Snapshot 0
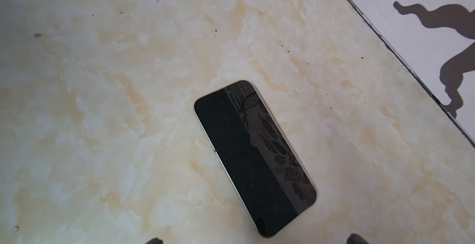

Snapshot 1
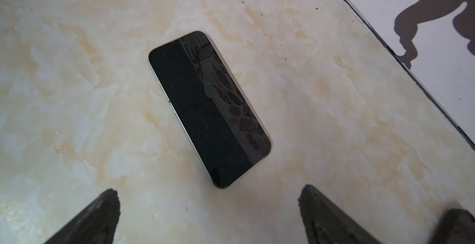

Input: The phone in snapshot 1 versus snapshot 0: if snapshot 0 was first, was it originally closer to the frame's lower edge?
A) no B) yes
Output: B
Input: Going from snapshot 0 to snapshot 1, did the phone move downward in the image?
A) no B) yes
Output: A
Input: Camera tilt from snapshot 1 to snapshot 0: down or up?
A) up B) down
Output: A
